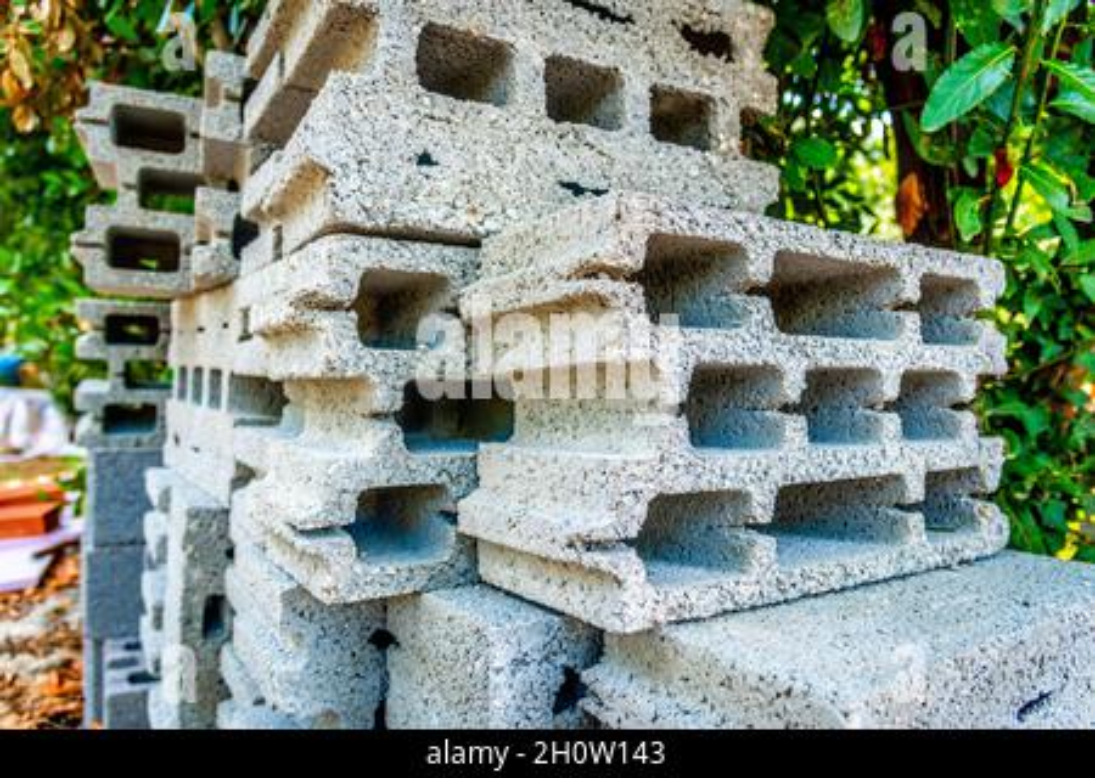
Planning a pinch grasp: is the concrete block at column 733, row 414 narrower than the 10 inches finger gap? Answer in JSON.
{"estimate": false}

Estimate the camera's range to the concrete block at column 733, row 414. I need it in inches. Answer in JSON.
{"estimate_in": 44.4}

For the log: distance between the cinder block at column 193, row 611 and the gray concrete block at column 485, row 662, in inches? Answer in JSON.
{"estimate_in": 24.6}

